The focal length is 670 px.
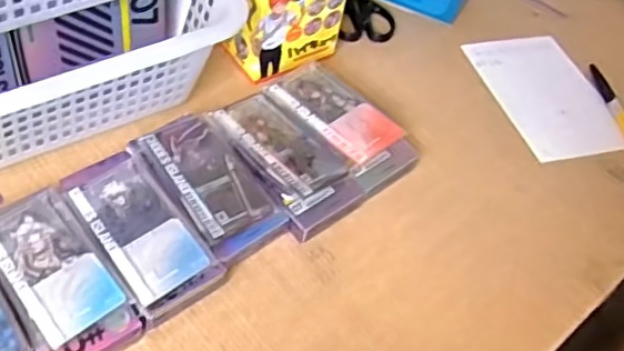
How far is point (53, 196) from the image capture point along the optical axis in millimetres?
436

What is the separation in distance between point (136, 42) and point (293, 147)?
0.150 meters

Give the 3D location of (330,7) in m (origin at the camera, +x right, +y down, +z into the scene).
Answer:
(0.015, -0.143, 0.563)

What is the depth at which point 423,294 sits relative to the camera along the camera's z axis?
0.478 metres

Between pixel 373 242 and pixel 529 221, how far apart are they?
121mm

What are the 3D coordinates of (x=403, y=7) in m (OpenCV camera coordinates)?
(0.091, -0.170, 0.674)

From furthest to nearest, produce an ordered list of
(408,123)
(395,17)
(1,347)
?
(395,17)
(408,123)
(1,347)

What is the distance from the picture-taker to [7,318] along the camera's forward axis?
38.1cm

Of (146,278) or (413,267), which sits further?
(413,267)

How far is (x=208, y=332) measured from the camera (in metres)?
0.433

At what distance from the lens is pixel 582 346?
1.248 meters

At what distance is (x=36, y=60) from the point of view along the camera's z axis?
0.462 meters

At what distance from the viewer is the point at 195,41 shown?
477mm

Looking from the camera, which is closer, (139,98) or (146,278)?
(146,278)

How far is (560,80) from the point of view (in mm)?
643

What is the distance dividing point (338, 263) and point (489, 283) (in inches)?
4.17

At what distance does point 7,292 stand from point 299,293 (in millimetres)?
187

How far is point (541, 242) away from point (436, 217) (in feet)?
0.245

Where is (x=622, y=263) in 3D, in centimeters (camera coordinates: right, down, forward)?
(22.0, 6.2, 51.5)

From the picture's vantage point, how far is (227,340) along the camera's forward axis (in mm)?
432

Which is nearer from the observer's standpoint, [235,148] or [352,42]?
[235,148]

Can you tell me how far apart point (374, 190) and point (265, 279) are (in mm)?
113

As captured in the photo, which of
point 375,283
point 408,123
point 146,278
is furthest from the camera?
point 408,123
